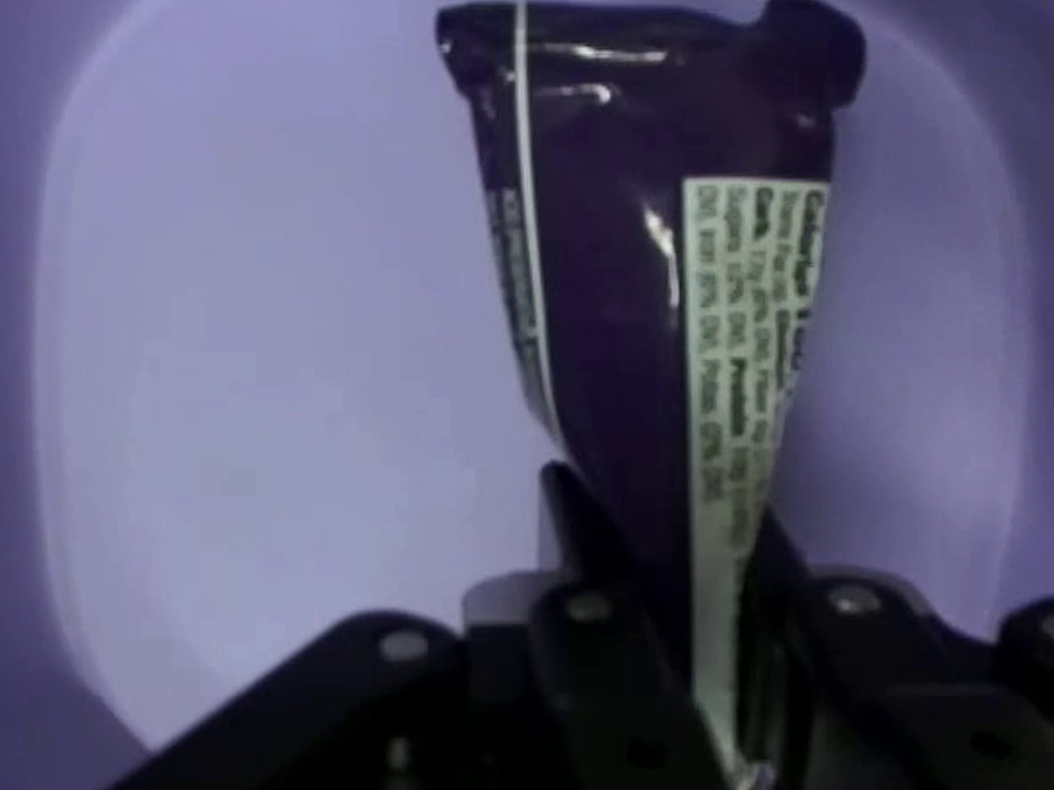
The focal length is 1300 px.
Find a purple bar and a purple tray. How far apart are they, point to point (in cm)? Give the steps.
Purple bar: pixel (669, 316), depth ≈ 13.7 cm
Purple tray: pixel (255, 316), depth ≈ 21.1 cm
Difference in the image plane ≈ 5.3 cm
Depth difference = 21.1 - 13.7 = 7.4 cm
Straight-line distance = √(difference in the image plane² + depth difference²) = √(5.3² + 7.4²) = 9.1 cm
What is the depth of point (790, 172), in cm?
13.4
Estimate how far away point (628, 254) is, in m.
0.136
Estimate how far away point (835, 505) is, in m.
0.191
